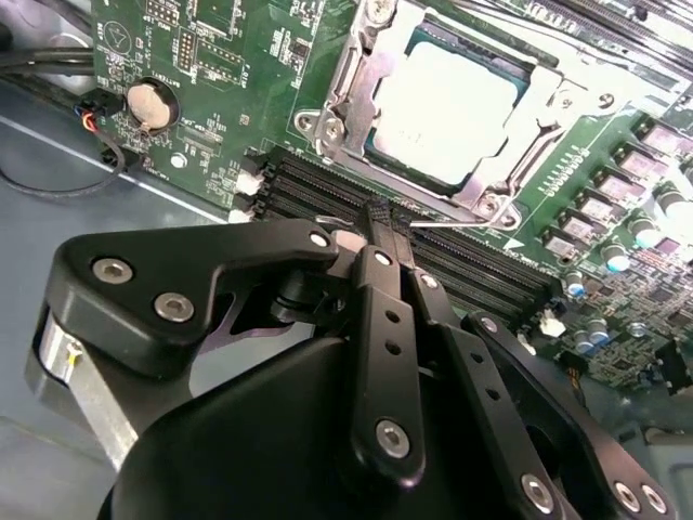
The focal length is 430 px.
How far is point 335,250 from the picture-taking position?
0.372 feet

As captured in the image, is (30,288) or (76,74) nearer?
(30,288)

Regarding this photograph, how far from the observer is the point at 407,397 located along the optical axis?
0.07 m

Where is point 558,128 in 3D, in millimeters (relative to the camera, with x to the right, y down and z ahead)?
(74, -45, 149)

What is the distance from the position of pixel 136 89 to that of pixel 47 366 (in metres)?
0.14

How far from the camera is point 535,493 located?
2.51 inches

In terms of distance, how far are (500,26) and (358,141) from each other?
0.06 meters

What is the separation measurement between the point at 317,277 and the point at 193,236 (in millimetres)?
33

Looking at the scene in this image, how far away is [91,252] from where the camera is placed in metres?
0.07

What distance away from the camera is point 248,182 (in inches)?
7.11

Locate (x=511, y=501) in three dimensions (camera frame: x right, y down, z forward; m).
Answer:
(0.024, 0.035, 0.061)

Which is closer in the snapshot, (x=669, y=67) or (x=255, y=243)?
(x=255, y=243)

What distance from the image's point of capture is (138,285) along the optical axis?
0.07 meters

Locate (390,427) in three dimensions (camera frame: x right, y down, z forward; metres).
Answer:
(0.007, 0.025, 0.064)

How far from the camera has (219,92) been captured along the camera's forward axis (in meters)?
0.18

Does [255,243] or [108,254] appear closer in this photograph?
[108,254]

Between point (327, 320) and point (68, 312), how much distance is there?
0.198 feet

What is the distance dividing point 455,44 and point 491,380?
109mm

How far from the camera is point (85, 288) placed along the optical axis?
66 mm

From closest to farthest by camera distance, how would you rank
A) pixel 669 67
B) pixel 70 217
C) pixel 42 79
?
pixel 669 67
pixel 70 217
pixel 42 79

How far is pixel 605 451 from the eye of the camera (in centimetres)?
8.6

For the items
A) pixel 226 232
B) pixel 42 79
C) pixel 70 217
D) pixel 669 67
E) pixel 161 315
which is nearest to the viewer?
pixel 161 315
